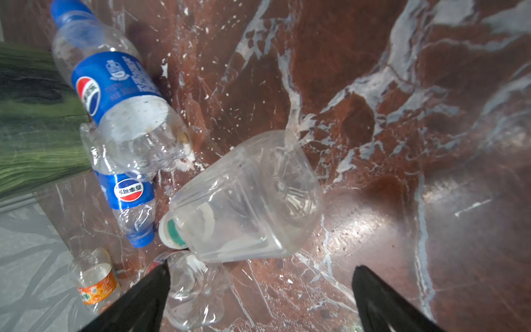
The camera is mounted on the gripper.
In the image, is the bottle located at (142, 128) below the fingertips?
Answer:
no
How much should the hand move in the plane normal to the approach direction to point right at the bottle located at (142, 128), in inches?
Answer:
left by 3.3 inches, up by 1.9 inches
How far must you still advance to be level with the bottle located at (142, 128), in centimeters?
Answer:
roughly 7.7 centimeters
